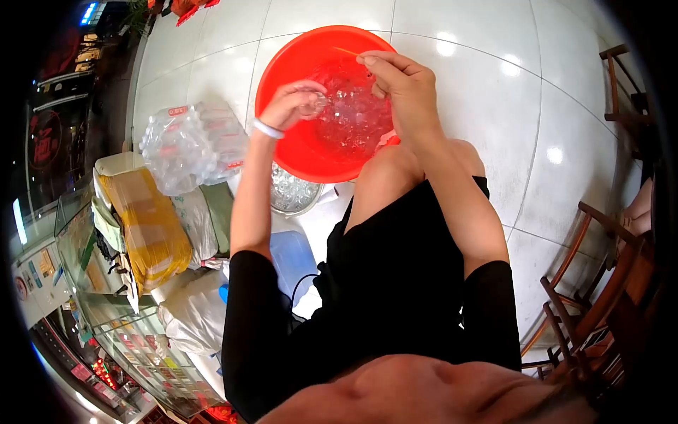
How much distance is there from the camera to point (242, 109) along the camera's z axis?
33.70 inches

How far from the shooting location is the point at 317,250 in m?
0.902

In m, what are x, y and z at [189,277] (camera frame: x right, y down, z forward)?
(-0.695, 0.306, 0.814)

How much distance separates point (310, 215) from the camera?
0.882 metres

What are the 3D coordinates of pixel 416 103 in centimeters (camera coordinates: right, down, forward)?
(7.8, -10.7, 18.3)

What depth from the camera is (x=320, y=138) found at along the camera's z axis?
0.619m

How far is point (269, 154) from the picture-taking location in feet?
1.127

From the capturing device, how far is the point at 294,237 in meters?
0.879

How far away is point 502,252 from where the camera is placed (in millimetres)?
240

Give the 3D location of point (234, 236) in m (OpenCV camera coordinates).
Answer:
(-0.171, 0.041, 0.333)

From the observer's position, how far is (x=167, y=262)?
59.5 cm

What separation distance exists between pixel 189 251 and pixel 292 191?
490mm

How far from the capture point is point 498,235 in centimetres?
23.8
